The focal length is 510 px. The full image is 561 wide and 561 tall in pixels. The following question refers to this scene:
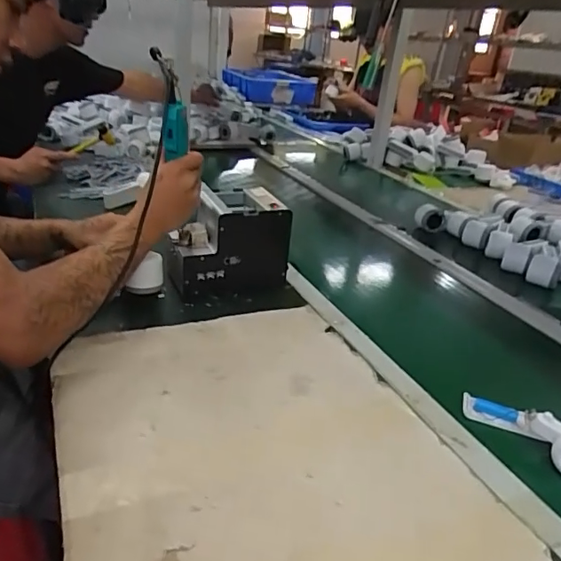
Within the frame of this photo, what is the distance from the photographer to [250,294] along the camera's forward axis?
875 millimetres

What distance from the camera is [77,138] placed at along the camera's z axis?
1682mm

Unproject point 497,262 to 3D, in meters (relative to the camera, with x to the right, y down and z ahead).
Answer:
(0.472, -0.039, 1.152)

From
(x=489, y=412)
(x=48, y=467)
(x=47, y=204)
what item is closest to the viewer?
(x=489, y=412)

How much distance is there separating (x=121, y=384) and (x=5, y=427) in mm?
265

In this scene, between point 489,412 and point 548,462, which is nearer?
point 548,462

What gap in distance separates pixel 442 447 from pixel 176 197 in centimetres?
49.3

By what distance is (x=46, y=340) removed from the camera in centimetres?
56.5

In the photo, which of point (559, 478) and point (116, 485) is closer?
point (116, 485)

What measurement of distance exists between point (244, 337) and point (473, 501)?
1.228 ft

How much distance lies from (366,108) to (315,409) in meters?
2.32

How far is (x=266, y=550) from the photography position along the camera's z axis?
1.452ft

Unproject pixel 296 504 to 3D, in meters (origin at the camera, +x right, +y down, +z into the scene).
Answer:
(0.016, 0.221, 0.500)

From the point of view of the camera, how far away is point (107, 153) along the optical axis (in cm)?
164.9

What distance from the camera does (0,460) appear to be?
691mm

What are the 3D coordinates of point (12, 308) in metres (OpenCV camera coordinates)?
(-0.291, 0.030, 0.540)

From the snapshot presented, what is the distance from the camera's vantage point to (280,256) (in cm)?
87.2

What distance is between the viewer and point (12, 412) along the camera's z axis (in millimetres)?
756

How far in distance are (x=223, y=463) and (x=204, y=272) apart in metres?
0.37

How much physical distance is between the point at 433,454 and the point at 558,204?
1.18 metres

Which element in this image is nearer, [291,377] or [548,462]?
[548,462]

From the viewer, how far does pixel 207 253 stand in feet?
2.71

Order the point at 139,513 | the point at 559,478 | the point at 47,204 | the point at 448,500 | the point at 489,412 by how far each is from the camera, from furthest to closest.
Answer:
the point at 47,204 > the point at 489,412 > the point at 559,478 > the point at 448,500 > the point at 139,513
